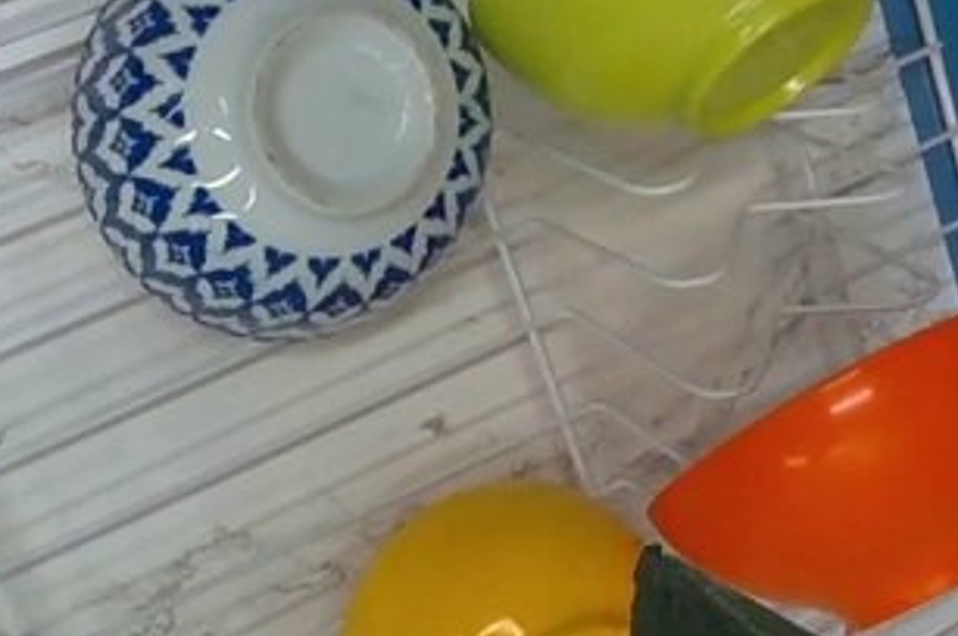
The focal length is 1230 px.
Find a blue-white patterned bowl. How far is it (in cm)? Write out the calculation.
Pixel: (282, 132)
Opposite edges: (85, 195), (482, 63)
Size in pixels = sqrt((482 - 85)^2 + (195 - 63)^2) = 418 px
Real size: about 10.7 cm
Distance = focal length * real size / size in pixels = 1230 * 10.7 / 418 = 31.5 cm
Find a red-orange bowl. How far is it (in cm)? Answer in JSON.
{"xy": [872, 497], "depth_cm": 29.9}
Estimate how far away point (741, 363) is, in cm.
42.1
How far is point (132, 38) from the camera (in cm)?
29.8
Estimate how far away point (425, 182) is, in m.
0.30
